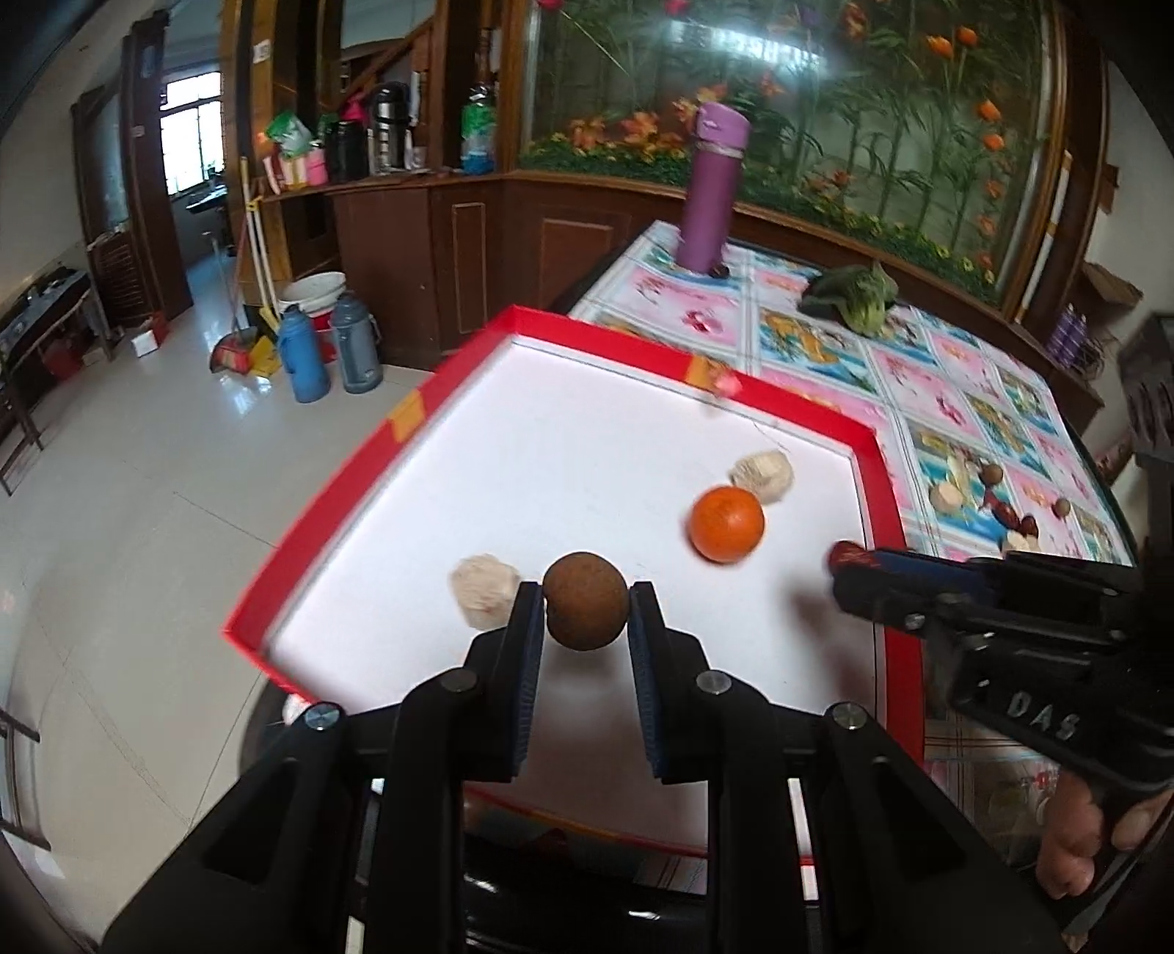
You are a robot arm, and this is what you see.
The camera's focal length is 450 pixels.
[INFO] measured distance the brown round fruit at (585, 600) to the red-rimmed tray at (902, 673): 149 mm
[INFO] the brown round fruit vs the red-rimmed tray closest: the brown round fruit
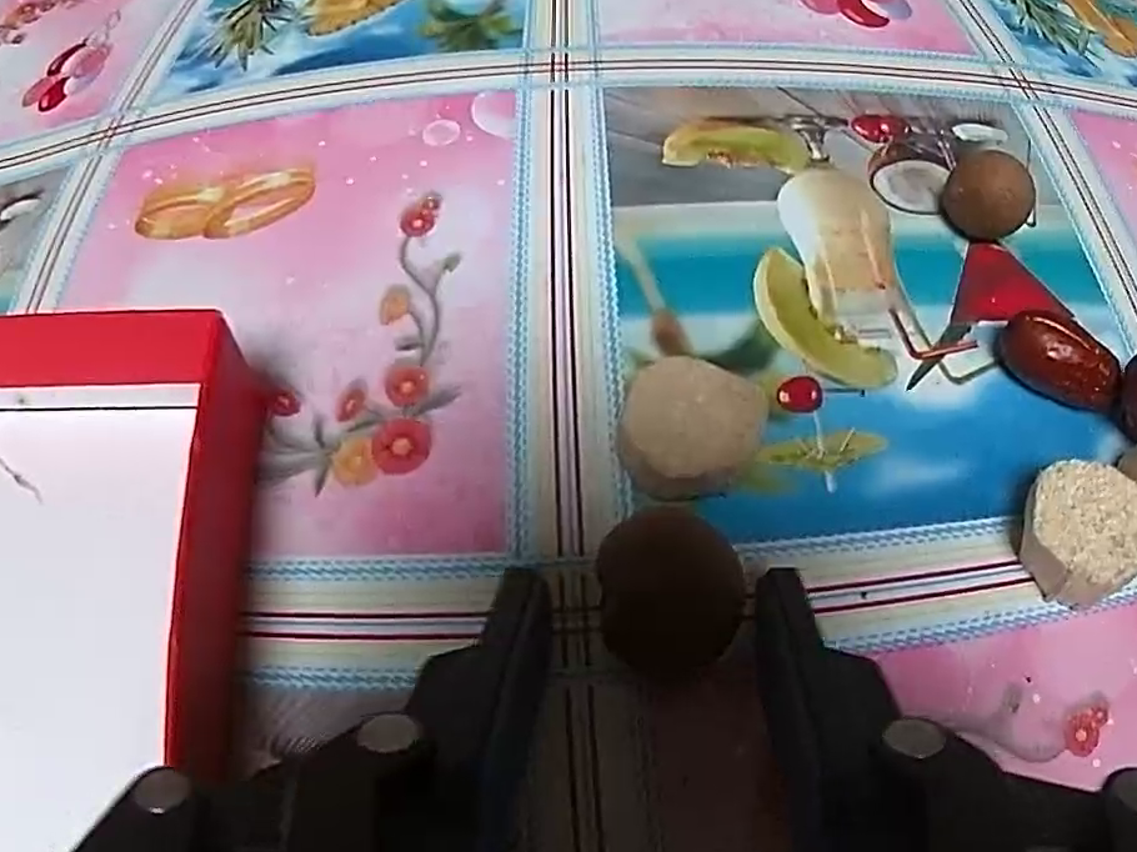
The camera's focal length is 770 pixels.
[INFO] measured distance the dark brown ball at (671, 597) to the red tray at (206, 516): 73 mm
